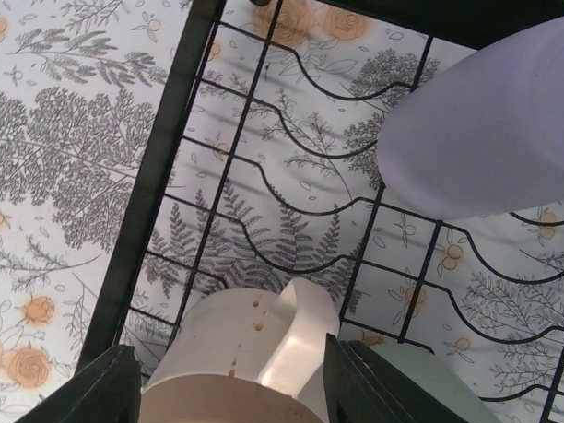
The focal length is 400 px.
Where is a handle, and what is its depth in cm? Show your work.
Pixel: (302, 306)
Edge pixels: (268, 387), (321, 288)
Apparent size = √((321 - 268)² + (387 - 288)²) = 112 px
True size ≈ 4.5 cm
Distance = focal length × true size / apparent size = 400 × 4.5 / 112 = 16.1 cm
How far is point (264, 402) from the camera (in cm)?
14.7
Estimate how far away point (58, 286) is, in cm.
26.3
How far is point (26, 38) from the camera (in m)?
0.265
